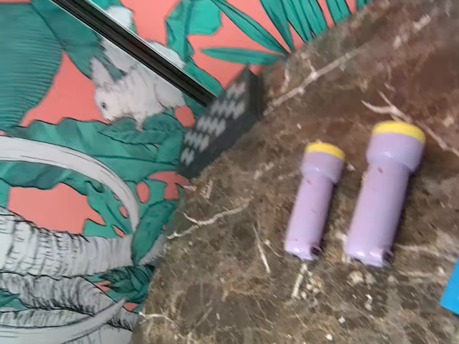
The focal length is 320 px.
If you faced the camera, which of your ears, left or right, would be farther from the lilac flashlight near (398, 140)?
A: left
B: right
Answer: B
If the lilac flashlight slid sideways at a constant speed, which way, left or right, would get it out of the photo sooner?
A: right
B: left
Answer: A
